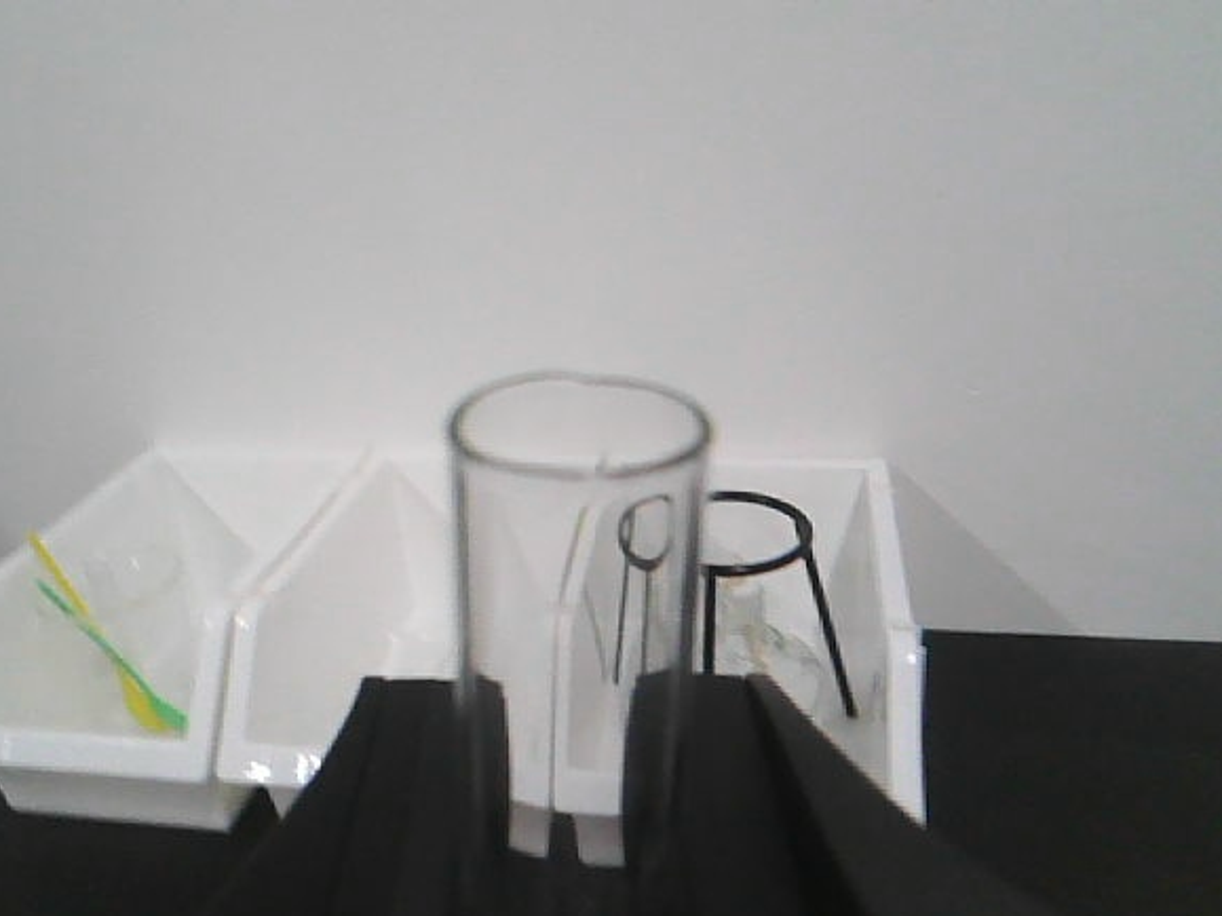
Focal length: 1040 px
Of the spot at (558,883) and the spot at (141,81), the spot at (141,81) is higher.
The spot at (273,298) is 21 centimeters above the work surface.
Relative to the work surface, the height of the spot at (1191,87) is 30 centimeters.
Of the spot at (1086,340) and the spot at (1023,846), the spot at (1023,846) is lower.
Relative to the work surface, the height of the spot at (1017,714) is 0 centimeters.
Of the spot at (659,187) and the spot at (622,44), the spot at (622,44) is higher.
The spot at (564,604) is 32 centimeters above the work surface.
